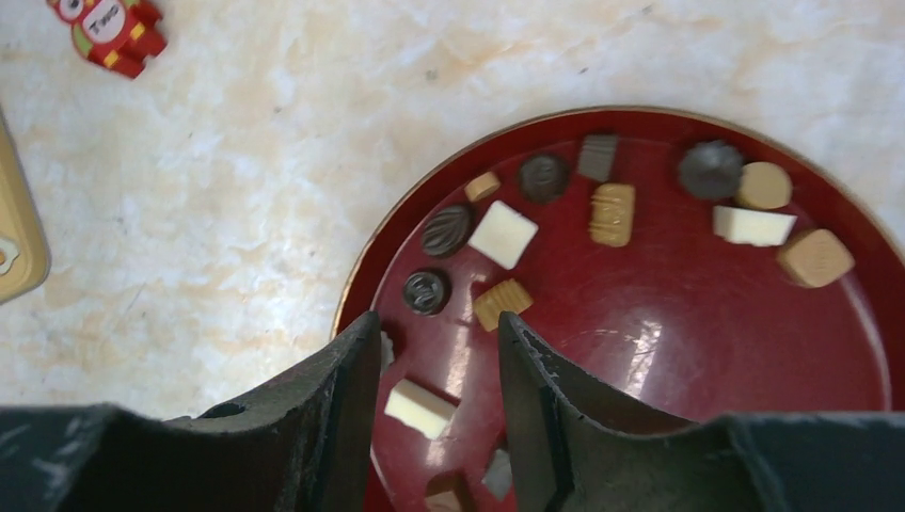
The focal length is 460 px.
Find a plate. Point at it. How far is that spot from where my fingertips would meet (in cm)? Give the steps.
Where the fingertips would meet: pixel (440, 322), depth: about 14.9 cm
Plate: pixel (677, 312), depth: about 25.0 cm
Forward = object depth - fingertip depth = 25.0 - 14.9 = 10.1 cm
Right of the fingertips: about 12.6 cm
Down from the fingertips: about 0.8 cm
Distance = sqrt(forward^2 + right^2 + down^2) = sqrt(10.1^2 + 12.6^2 + 0.8^2) = 16.2 cm
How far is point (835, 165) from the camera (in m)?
0.24
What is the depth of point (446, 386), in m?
0.27
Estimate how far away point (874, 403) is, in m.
0.23
